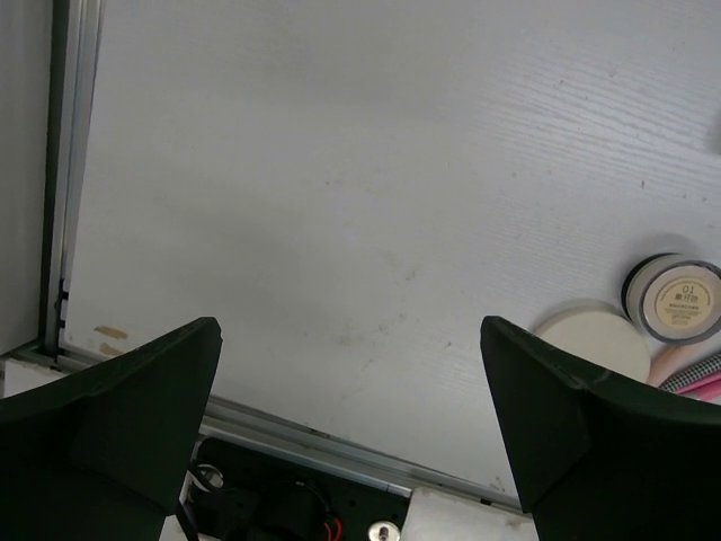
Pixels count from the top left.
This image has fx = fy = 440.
Which of these is closer to the viewer: the point at x=363, y=124 or the point at x=264, y=434?
1. the point at x=264, y=434 2. the point at x=363, y=124
-> 2
Between the point at x=281, y=458 and the point at x=523, y=277, which is further from where the shot was taken?
1. the point at x=523, y=277 2. the point at x=281, y=458
-> 2
Would you say the point at x=229, y=231 lies more than 79 cm from where the camera is?
1. Yes 2. No
-> 2
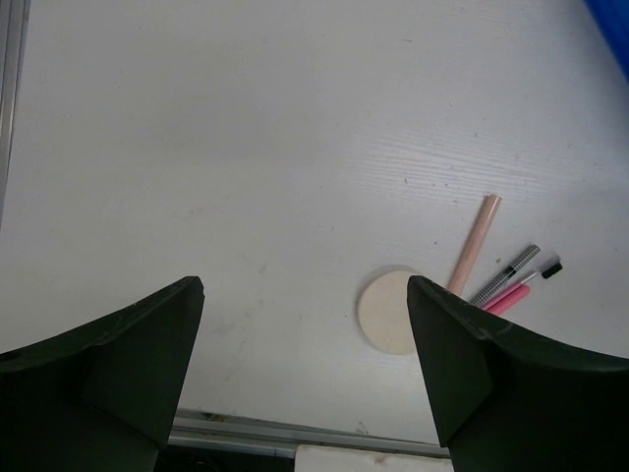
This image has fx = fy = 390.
Which of these is closer to the viewer: the point at x=416, y=326 or the point at x=186, y=240?
1. the point at x=186, y=240 2. the point at x=416, y=326
-> 2
Would you say the point at x=430, y=358 lies more than 20 cm from where the camera is?
1. No 2. Yes
-> 1
